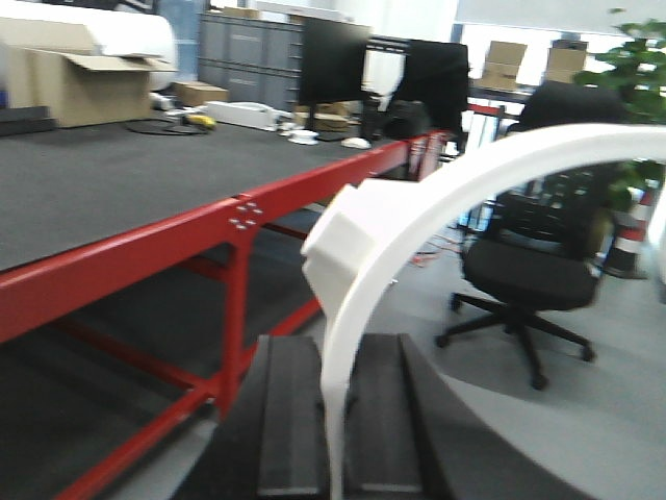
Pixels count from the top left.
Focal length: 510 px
Looking at the surface at x=599, y=334 and the surface at x=110, y=107, what sits nearer the lens is the surface at x=110, y=107.
In this image, the depth of the surface at x=527, y=292 is roughly 1.88 metres.
Depth-wise, of the surface at x=261, y=168 and the surface at x=126, y=211, the nearer is the surface at x=126, y=211.
The Euclidean distance from the surface at x=657, y=434 to the surface at x=110, y=107 measures 2.24 metres.
From where the picture was taken, the surface at x=20, y=286 is about 0.82 metres away.
The distance between the camera and the surface at x=657, y=434 comes out to 1.71 metres.
A straight line from the surface at x=20, y=286 to the surface at x=261, y=168 would be 0.89 metres long.
